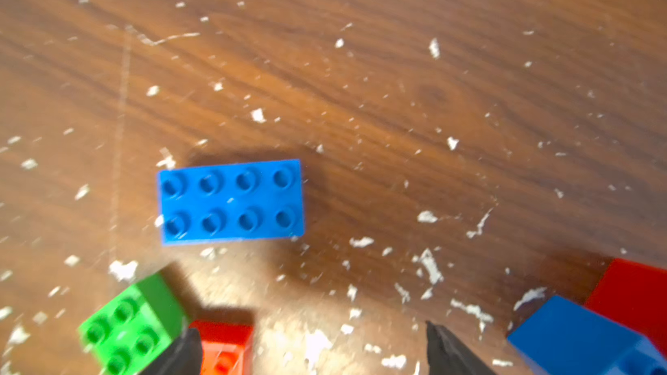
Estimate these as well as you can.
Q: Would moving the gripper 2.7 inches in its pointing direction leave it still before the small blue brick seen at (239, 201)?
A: No.
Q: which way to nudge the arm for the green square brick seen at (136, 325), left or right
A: Left.
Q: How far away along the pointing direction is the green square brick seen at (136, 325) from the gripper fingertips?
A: 0.8 inches.
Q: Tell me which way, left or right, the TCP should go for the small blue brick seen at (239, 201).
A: Left.
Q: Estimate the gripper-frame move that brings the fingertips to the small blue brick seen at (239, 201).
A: Left 1.2 inches; up 1.2 inches; forward 1.7 inches.
